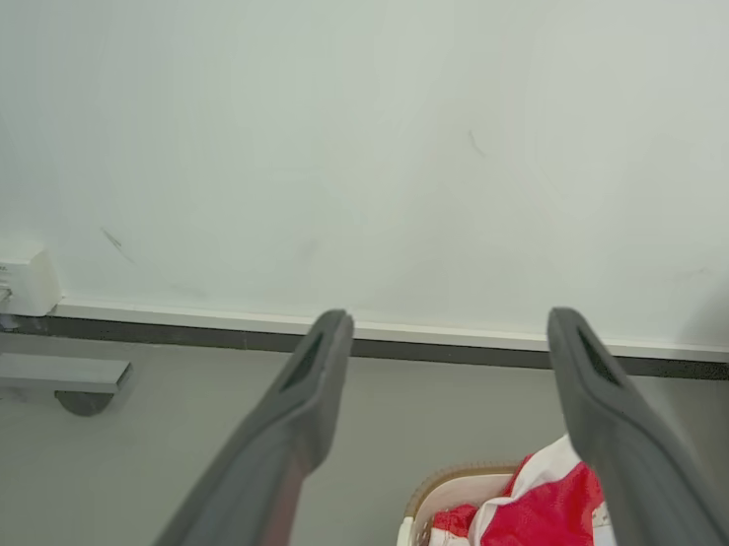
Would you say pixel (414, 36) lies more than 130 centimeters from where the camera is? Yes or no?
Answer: No.
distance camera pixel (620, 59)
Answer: 52.6 centimeters.
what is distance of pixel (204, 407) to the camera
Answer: 71.4 centimeters.
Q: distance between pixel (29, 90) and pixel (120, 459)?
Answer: 46.3 centimeters.
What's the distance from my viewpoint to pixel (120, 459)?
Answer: 64.2 centimeters.
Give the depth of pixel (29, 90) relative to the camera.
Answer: 62.5 centimeters.
